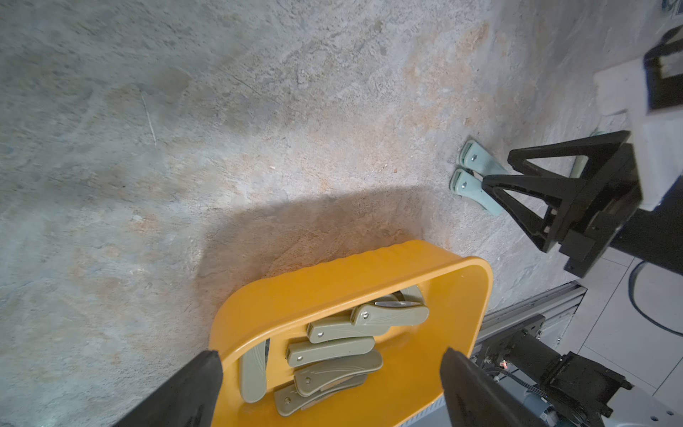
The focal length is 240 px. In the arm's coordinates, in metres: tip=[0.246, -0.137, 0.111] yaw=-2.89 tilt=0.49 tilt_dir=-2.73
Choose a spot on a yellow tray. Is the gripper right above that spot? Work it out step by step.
Yellow tray: pixel (271, 309)
Where the gripper would land: (269, 248)
Offset right in the picture ≈ -0.012 m
Offset up in the picture ≈ -0.011 m
Picture right, in the arm's axes = (cos(yaw), sin(yaw)) = (cos(-2.89), sin(-2.89)) = (-0.969, -0.249)
Picture up, in the arm's axes = (-sin(yaw), cos(yaw)) = (0.249, -0.969)
Move = offset right * picture right + offset up * picture up = -0.012 * (-0.969, -0.249) + (-0.011) * (0.249, -0.969) = (0.009, 0.014) m
New position = tip + move = (0.246, -0.137) + (0.009, 0.014) = (0.255, -0.123) m
Length of the move = sqrt(0.009^2 + 0.014^2) = 0.017 m
Lined up (within 0.02 m)? 0.017 < 0.02, so yes
